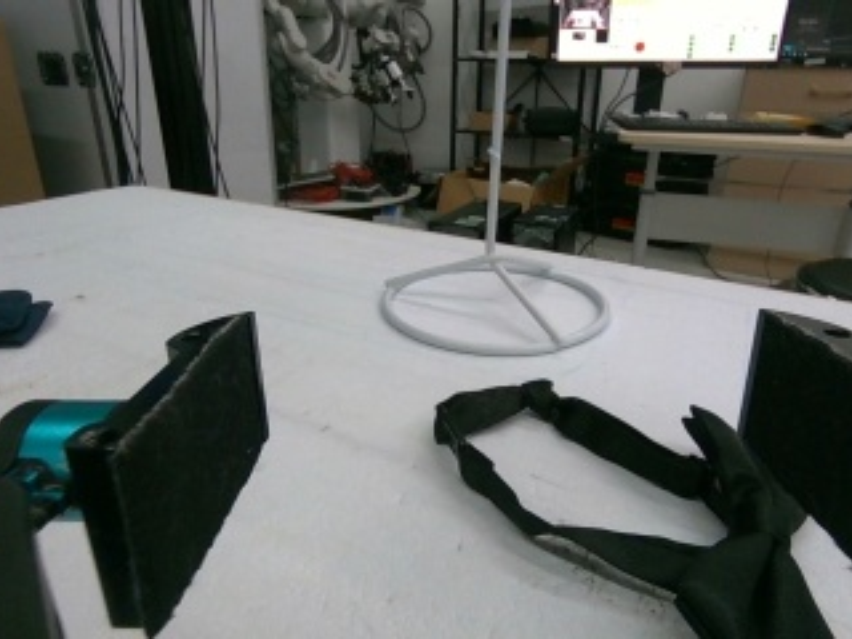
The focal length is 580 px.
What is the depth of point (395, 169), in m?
3.336
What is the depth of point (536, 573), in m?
0.169
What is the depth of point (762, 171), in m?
2.290
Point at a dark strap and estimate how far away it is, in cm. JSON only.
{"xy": [733, 581], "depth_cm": 14.3}
